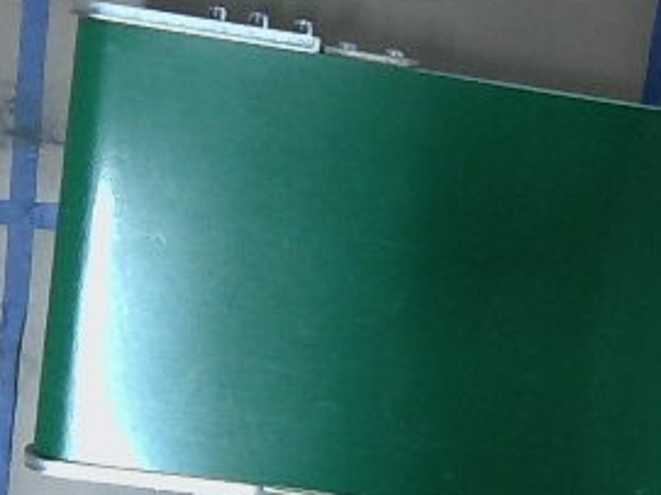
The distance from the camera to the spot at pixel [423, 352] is 38.9 centimeters.
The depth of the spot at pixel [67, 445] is 39.5 centimeters.
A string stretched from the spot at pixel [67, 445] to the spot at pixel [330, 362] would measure 9.5 centimeters.
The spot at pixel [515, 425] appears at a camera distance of 39.1 centimeters.
